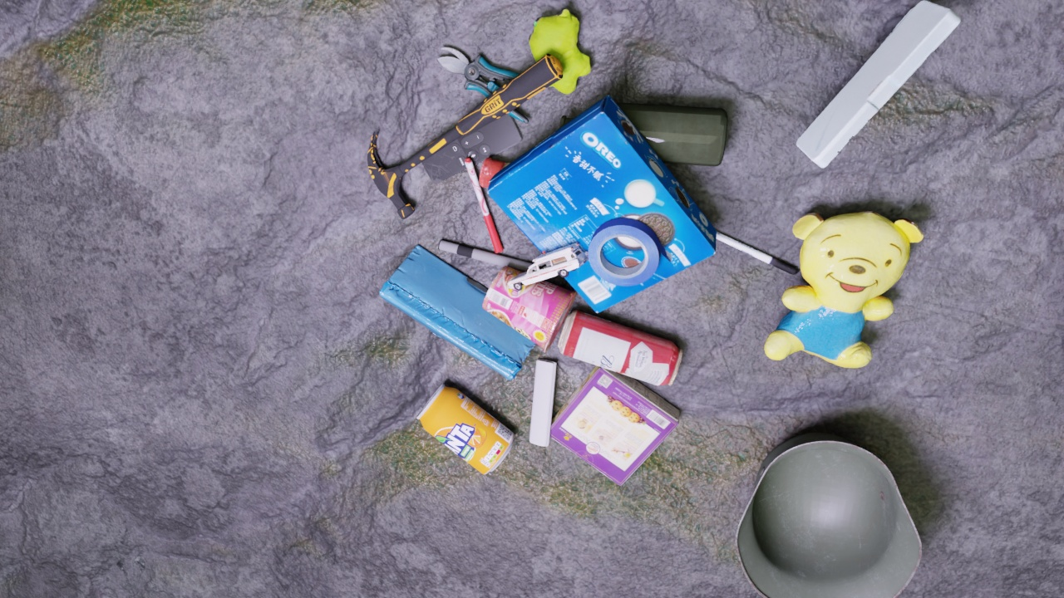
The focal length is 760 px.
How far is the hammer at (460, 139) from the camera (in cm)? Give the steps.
Edge pixels: (376, 186), (559, 61)
Actual size across the line of sight ≈ 29.6 cm
Size in pixels = sqrt((559 - 376)^2 + (186 - 61)^2) = 222 px
Depth = focal length * actual size / size in pixels = 760 * 29.6 / 222 = 101.3 cm
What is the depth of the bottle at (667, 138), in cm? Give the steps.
Edge pixels: (620, 106), (727, 114)
Actual size across the line of sight ≈ 13.6 cm
Size in pixels = sqrt((727 - 620)^2 + (114 - 106)^2) = 107 px
Depth = focal length * actual size / size in pixels = 760 * 13.6 / 107 = 96.6 cm
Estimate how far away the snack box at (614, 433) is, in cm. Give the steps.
Edge pixels: (574, 393), (654, 450)
Actual size across the line of sight ≈ 14.7 cm
Size in pixels = sqrt((654 - 574)^2 + (450 - 393)^2) = 98 px
Depth = focal length * actual size / size in pixels = 760 * 14.7 / 98 = 114.0 cm
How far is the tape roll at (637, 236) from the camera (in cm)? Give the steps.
Edge pixels: (587, 251), (663, 251)
Actual size across the line of sight ≈ 9.6 cm
Size in pixels = 663 - 587 = 76 px
Depth = focal length * actual size / size in pixels = 760 * 9.6 / 76 = 96.0 cm
